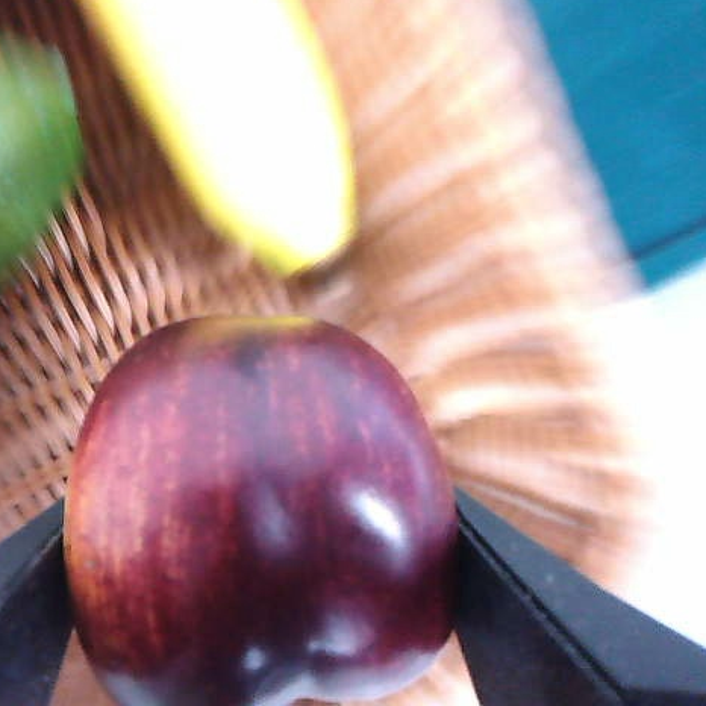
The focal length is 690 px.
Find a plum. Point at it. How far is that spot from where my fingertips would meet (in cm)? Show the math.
Where the fingertips would meet: pixel (269, 508), depth ≈ 12.3 cm
Plum: pixel (261, 511), depth ≈ 8.7 cm
Forward = object depth - fingertip depth = 8.7 - 12.3 = -3.6 cm
Right of the fingertips ≈ -0.1 cm
Down from the fingertips ≈ -0.8 cm
Total distance = sqrt(forward^2 + right^2 + down^2) = sqrt((-3.6)^2 + (-0.1)^2 + (-0.8)^2) = 3.7 cm
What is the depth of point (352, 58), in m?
0.163
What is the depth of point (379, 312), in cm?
19.4
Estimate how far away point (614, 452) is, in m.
0.150
